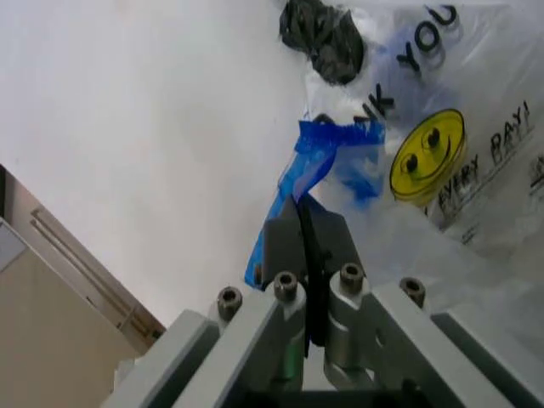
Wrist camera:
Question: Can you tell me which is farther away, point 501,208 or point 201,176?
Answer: point 201,176

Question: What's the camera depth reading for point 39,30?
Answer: 54.1 centimeters

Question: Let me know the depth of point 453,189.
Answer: 38.2 centimeters

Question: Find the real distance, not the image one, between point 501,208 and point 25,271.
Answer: 219.0 centimeters

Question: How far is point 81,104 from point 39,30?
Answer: 12.0 centimeters

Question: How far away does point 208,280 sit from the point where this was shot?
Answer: 70.0 centimeters

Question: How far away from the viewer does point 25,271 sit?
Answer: 162.0 centimeters

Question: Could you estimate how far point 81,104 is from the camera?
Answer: 58.6 centimeters

